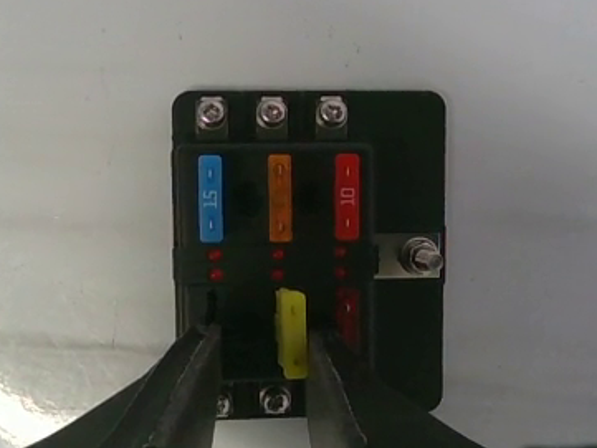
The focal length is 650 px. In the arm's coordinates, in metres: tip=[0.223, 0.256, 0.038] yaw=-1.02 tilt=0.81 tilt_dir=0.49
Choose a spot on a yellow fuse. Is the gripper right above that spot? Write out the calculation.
Yellow fuse: pixel (291, 331)
Going straight down, the gripper lands at: (249, 342)
Error right in the image ≈ 0.009 m
Error up in the image ≈ 0.004 m
Image right, in the arm's axes = (cos(yaw), sin(yaw)) = (cos(-1.02), sin(-1.02)) = (0.523, -0.852)
Image up, in the arm's axes = (-sin(yaw), cos(yaw)) = (0.852, 0.523)
Move = error right · image right + error up · image up = 0.009 · (0.523, -0.852) + 0.004 · (0.852, 0.523) = (0.008, -0.006) m
New position = tip + move = (0.223, 0.256) + (0.008, -0.006) = (0.231, 0.250) m
Distance to move = √(0.008² + (-0.006)²) = 0.010 m
Lined up (within 0.02 m)? 0.010 < 0.02, so yes
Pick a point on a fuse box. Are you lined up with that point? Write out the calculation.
Fuse box: pixel (310, 243)
Going straight down, the gripper lands at: (249, 342)
Error right in the image ≈ 0.014 m
Error up in the image ≈ 0.023 m
Image right, in the arm's axes = (cos(yaw), sin(yaw)) = (cos(-1.02), sin(-1.02)) = (0.523, -0.852)
Image up, in the arm's axes = (-sin(yaw), cos(yaw)) = (0.852, 0.523)
Move = error right · image right + error up · image up = 0.014 · (0.523, -0.852) + 0.023 · (0.852, 0.523) = (0.027, 0.000) m
New position = tip + move = (0.223, 0.256) + (0.027, 0.000) = (0.250, 0.256) m
Distance to move = √(0.027² + 0.000²) = 0.027 m
Lined up (within 0.02 m)? 0.027 ≥ 0.02, so no
